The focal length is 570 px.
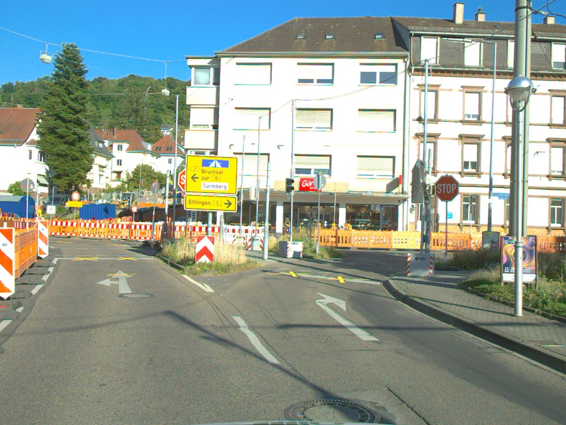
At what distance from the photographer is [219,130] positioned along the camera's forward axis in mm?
39294

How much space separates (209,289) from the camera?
12545 mm

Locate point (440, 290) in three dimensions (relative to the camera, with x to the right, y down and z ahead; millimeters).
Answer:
(3389, 1602, 12380)

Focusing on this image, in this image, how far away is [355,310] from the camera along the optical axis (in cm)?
1042

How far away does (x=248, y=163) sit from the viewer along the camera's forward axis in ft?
129

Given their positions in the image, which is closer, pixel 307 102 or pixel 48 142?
pixel 307 102

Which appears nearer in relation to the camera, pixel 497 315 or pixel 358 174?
pixel 497 315

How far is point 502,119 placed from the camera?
3871 centimetres

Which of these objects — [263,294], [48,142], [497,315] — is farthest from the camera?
[48,142]

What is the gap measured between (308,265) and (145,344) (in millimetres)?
12721

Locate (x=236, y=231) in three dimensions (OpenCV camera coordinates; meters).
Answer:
(-2.85, 1.14, 35.16)

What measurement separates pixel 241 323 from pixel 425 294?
4749 mm

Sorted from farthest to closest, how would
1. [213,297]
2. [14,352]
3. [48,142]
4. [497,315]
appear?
[48,142], [213,297], [497,315], [14,352]

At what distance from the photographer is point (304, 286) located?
45.3 feet

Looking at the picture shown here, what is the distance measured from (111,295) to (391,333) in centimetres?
593

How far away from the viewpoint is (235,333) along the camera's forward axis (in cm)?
796

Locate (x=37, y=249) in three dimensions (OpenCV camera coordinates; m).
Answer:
(-7.21, 1.03, 16.60)

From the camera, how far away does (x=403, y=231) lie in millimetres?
32286

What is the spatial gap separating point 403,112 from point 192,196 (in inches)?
919

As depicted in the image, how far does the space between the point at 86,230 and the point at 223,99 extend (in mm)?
12390

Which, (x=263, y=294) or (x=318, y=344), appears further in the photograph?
(x=263, y=294)

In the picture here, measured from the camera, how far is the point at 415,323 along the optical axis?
9.35 m

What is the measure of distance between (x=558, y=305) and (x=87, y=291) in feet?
29.5
